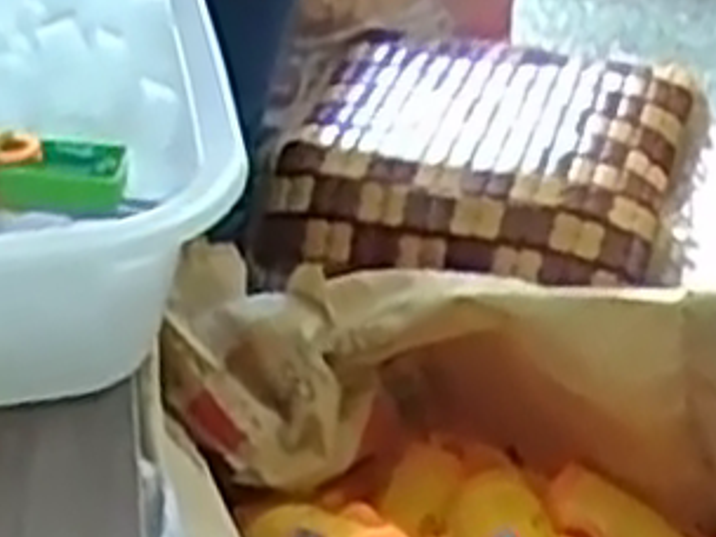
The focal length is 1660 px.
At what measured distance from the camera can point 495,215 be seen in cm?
114.6

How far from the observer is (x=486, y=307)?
851mm

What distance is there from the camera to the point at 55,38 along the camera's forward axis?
64.7cm

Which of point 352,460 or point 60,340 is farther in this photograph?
point 352,460

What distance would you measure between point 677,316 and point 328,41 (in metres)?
0.678

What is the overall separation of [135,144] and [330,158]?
0.584m

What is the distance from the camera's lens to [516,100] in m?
1.252

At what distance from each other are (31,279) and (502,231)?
0.636 metres

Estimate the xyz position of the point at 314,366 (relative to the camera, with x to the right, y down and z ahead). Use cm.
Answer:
(-2.3, 5.1, 88.4)

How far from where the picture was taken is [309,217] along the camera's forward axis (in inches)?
45.88

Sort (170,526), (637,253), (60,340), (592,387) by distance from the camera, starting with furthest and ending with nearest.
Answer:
(637,253), (592,387), (170,526), (60,340)

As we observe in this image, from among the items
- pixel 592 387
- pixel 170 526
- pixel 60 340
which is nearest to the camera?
pixel 60 340

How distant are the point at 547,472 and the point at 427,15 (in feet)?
2.063

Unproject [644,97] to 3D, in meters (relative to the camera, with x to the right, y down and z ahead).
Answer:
(0.216, -0.129, 1.243)

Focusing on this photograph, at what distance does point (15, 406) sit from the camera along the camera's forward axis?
1.959 ft

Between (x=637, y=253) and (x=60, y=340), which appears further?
(x=637, y=253)

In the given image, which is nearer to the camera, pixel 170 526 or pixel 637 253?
pixel 170 526

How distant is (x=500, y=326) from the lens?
86.2 cm

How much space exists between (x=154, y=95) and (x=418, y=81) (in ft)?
2.151

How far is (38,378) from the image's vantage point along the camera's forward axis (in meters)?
0.582

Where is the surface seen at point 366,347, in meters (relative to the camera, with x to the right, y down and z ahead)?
(0.005, 0.042, 0.890)

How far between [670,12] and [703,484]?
149.7cm

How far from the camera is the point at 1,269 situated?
0.530 m
